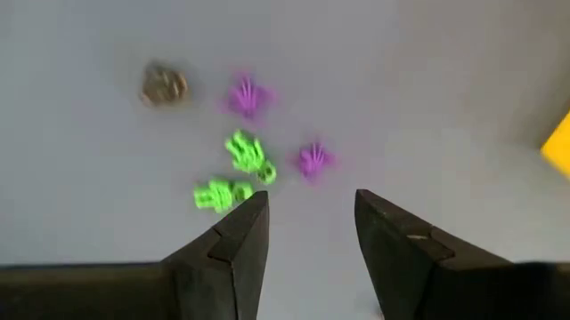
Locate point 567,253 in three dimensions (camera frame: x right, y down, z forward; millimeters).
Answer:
(216, 71, 217)

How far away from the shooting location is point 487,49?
156 mm

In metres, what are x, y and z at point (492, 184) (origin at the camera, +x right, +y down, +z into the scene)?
(0.138, 0.016, 0.189)

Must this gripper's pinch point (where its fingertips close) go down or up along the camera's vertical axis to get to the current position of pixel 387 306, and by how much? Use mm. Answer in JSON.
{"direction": "down", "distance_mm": 23}

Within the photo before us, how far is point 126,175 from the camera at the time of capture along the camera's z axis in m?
0.171

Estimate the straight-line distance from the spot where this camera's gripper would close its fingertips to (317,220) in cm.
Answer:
8.5

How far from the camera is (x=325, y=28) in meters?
0.148

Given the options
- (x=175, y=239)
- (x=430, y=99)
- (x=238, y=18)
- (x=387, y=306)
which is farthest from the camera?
(x=175, y=239)

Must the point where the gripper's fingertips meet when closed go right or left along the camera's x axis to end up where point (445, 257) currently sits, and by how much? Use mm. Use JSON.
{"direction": "right", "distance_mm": 23}

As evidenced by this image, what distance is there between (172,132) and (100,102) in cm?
4.0

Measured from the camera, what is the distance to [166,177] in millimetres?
173

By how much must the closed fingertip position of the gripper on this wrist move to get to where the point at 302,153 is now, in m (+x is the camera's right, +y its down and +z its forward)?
(0.001, -0.023, 0.063)

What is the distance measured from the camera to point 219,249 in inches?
2.54

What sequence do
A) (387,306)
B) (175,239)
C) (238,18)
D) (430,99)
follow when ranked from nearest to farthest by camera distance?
1. (387,306)
2. (238,18)
3. (430,99)
4. (175,239)

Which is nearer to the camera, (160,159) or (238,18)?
(238,18)

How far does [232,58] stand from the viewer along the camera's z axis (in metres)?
0.150

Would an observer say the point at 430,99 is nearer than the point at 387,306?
No

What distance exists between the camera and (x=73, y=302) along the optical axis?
36 mm

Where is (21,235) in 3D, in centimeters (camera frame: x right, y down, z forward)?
(-16.6, 4.8, 18.2)

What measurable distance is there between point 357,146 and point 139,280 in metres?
0.153

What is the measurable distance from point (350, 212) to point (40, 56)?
194 mm

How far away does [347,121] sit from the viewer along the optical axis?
0.547 feet

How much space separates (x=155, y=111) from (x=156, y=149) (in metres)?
0.022

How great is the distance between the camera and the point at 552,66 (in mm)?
161

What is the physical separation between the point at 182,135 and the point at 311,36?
8.9cm

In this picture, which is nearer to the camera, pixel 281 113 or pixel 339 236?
pixel 281 113

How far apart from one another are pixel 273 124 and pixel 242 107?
20 millimetres
